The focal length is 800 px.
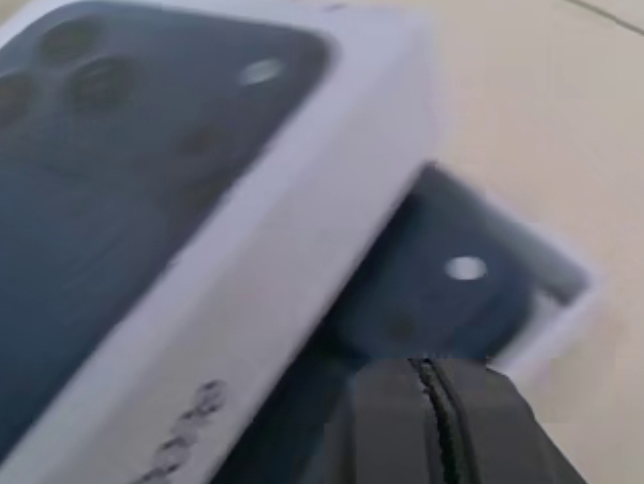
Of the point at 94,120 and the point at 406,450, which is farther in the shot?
the point at 94,120

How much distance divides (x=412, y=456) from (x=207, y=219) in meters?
0.058

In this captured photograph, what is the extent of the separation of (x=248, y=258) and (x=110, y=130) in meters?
0.039

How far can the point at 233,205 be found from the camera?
0.117 meters

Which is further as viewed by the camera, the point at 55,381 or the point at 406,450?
the point at 55,381

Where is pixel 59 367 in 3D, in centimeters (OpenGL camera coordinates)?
(-3.3, -1.6, -10.2)

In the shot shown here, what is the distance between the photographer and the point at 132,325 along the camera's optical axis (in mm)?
106

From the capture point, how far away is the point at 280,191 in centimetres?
11.7

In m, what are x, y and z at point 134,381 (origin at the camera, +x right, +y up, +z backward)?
(-0.024, -0.018, -0.101)

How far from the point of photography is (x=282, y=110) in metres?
0.130

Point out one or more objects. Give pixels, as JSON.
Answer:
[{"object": "white box", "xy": [570, 274]}, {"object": "phone", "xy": [448, 274]}]

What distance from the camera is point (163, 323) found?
10.6cm

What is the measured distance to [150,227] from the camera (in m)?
0.118

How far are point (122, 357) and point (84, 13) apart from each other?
0.094 meters

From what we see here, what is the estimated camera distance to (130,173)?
127 mm

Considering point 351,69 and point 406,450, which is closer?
point 406,450

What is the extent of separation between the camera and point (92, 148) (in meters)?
0.133

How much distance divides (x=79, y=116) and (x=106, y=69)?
14 mm
